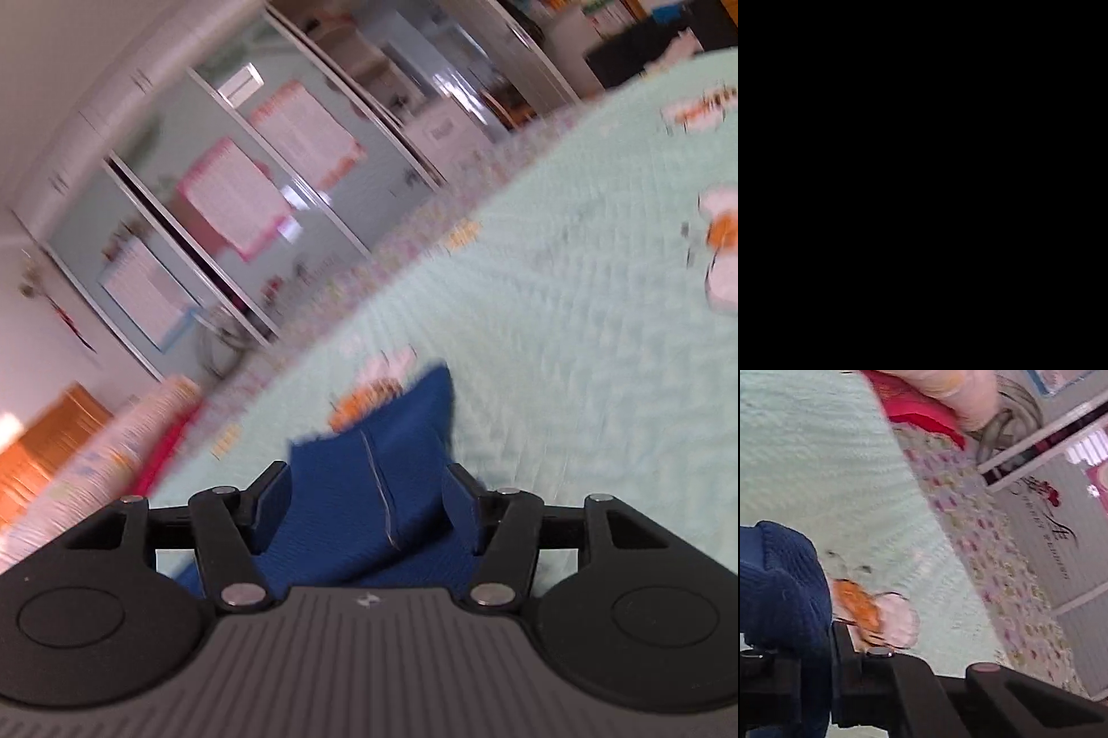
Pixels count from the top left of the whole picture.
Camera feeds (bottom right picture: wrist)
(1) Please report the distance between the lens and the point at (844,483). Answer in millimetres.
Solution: Maybe 516 mm.
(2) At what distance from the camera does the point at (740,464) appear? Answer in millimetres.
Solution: The depth is 357 mm.
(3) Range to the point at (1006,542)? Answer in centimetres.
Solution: The camera is 131 cm from the point at (1006,542).
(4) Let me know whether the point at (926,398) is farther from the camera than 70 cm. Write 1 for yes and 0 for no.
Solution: 1
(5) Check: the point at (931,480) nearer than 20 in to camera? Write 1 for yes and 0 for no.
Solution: 0
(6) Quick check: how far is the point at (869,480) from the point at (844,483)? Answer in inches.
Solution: Straight line: 3 in.
